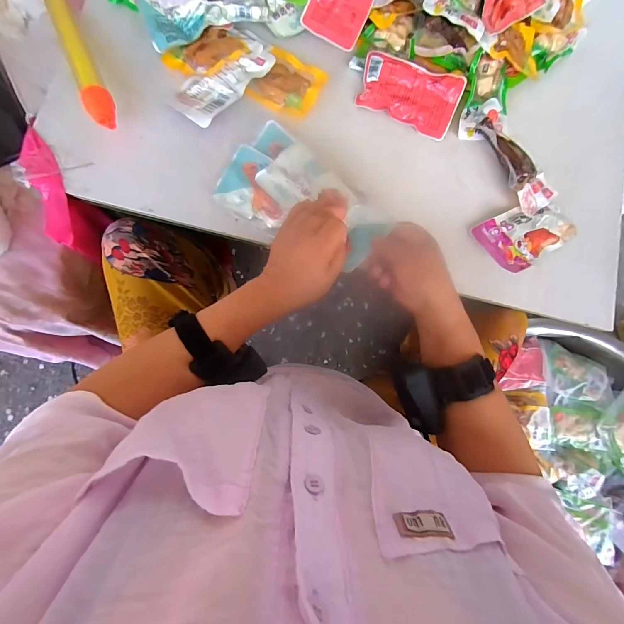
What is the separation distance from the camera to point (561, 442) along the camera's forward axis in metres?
0.73

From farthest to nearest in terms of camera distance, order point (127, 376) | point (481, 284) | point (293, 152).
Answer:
1. point (481, 284)
2. point (293, 152)
3. point (127, 376)

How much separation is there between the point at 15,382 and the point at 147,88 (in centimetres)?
79.9

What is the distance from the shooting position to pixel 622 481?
719 mm

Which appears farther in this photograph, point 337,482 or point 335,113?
point 335,113

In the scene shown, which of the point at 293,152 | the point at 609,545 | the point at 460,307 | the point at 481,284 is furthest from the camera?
the point at 609,545

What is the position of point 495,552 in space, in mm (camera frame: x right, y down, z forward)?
(105, 137, 183)

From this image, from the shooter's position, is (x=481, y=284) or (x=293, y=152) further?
(x=481, y=284)

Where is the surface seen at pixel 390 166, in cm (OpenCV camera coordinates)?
(10.9, -20.3, 44.7)

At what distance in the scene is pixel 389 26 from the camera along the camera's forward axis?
1.395ft

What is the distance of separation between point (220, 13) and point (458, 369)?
514 millimetres

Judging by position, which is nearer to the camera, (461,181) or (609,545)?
(461,181)

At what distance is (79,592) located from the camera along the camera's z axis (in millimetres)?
130

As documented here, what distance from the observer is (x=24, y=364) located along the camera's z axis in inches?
31.78

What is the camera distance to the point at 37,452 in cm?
19.3

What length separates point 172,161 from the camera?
1.352 feet

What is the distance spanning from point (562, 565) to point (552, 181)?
483 mm

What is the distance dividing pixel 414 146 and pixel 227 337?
37.1 centimetres

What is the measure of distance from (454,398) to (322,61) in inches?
18.51

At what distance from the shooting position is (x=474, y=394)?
0.991ft

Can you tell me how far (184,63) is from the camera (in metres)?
0.41

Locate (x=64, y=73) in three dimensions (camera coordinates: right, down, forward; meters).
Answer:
(-0.319, -0.307, 0.413)

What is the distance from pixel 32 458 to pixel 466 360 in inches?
13.35
